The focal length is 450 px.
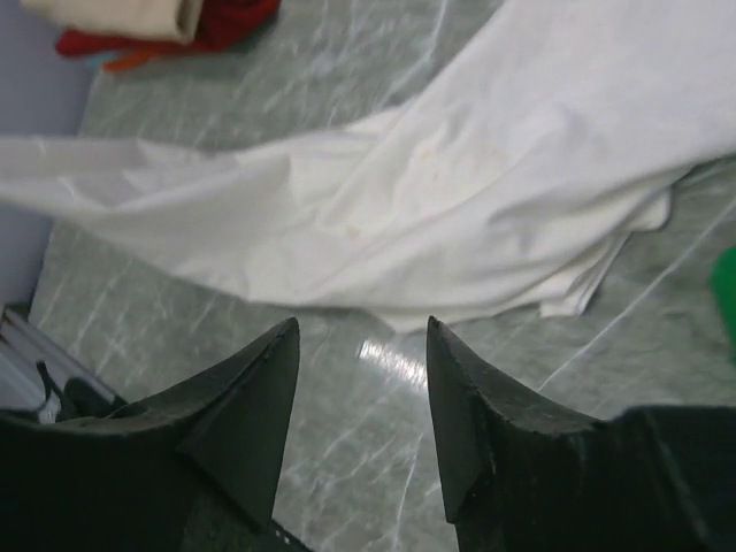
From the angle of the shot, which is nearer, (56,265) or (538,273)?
(538,273)

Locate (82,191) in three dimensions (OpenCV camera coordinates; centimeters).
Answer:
(-21.8, -6.1, 33.1)

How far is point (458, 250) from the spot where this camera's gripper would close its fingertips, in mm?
158

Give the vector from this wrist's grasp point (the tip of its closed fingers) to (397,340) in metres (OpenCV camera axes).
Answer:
(0.022, 0.037, 0.228)

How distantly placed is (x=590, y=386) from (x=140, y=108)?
22.44 inches

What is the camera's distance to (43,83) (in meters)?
0.590

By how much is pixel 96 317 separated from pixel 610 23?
2.023 feet

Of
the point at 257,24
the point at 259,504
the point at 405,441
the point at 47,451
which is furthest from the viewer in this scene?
the point at 257,24

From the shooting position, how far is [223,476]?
0.258 feet

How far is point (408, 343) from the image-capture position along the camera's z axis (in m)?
0.373

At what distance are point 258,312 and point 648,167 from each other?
34.6cm

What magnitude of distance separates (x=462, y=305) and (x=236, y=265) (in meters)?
0.199

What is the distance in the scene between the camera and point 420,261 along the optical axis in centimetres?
30.2

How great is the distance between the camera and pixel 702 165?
29.0 cm

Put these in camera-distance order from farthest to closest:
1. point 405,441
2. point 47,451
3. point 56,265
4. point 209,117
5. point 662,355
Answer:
point 56,265
point 209,117
point 405,441
point 662,355
point 47,451

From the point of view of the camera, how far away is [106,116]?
0.578 metres

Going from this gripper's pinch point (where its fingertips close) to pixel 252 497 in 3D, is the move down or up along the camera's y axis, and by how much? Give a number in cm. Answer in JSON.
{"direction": "down", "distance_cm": 2.9}

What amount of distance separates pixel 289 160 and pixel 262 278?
0.358 feet

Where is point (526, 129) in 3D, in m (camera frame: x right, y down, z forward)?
(0.105, -0.103, 0.320)

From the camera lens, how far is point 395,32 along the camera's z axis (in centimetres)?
39.7

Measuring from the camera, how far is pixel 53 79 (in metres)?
0.598

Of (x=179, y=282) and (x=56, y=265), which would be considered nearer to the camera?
(x=179, y=282)

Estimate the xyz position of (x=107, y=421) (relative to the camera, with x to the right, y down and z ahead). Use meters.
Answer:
(-0.042, 0.023, 0.069)

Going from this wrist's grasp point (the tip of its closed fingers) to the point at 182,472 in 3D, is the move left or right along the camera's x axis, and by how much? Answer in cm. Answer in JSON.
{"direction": "left", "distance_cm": 2.2}

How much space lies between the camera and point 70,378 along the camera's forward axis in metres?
0.566

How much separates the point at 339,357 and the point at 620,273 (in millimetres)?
232

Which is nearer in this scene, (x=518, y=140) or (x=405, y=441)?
(x=518, y=140)
